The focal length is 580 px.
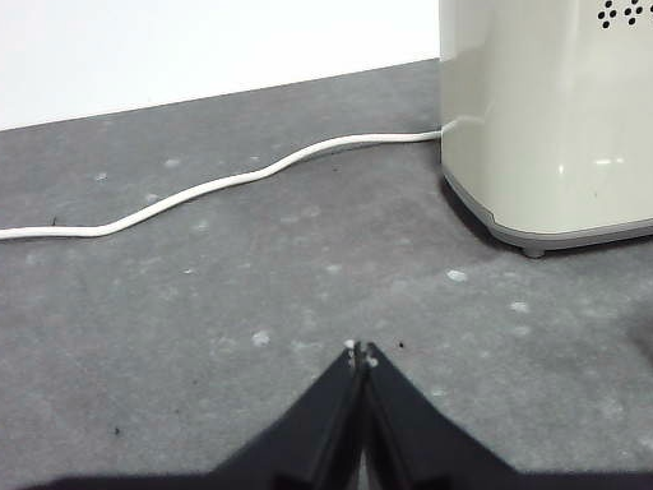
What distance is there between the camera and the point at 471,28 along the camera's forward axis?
1.062 ft

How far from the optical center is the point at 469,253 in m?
0.372

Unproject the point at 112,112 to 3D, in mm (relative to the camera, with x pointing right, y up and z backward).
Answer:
(-264, 164, -739)

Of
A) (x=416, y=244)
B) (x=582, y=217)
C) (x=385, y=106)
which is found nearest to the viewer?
(x=582, y=217)

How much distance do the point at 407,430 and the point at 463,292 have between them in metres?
0.259

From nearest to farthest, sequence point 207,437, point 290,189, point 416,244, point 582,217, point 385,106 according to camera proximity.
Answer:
point 207,437 → point 582,217 → point 416,244 → point 290,189 → point 385,106

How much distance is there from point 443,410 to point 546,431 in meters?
0.046

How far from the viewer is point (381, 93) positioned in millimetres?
670

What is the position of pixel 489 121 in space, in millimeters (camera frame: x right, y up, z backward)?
(93, 71, -329)

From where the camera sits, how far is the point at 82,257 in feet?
1.429

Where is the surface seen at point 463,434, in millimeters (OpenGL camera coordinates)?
(21, -30, -89)

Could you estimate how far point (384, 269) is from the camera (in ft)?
1.214

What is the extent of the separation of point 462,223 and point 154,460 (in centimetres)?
24.7

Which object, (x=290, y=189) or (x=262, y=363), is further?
(x=290, y=189)

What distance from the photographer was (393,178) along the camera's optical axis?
0.481 meters

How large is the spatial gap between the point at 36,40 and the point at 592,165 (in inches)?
24.85

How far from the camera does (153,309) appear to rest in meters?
0.369

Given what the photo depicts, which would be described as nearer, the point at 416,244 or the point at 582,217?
the point at 582,217

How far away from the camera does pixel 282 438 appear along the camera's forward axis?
3.50 inches

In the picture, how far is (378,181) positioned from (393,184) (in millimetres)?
15

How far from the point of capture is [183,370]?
0.317m

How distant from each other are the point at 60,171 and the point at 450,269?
0.412 meters

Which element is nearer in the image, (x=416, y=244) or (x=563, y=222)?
(x=563, y=222)
